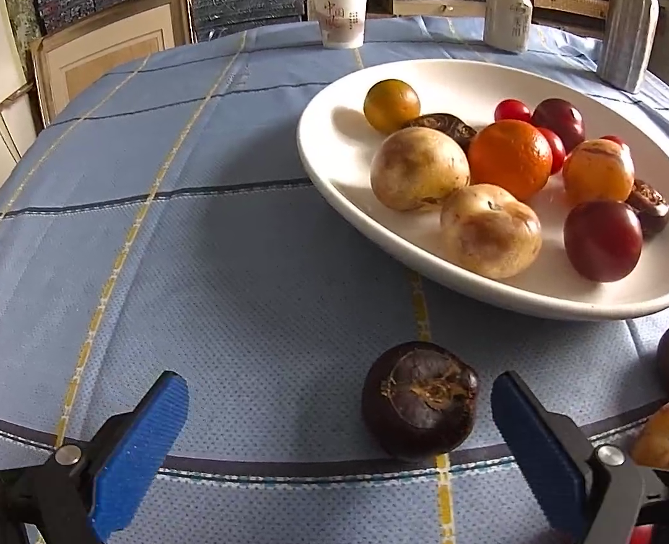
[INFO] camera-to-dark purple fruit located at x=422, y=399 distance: 11 centimeters
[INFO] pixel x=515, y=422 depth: 9 centimeters
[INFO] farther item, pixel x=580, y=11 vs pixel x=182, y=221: pixel x=580, y=11
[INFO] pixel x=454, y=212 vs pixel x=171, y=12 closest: pixel x=454, y=212
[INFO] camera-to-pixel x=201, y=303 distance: 17 centimeters
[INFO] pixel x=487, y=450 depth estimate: 12 centimeters
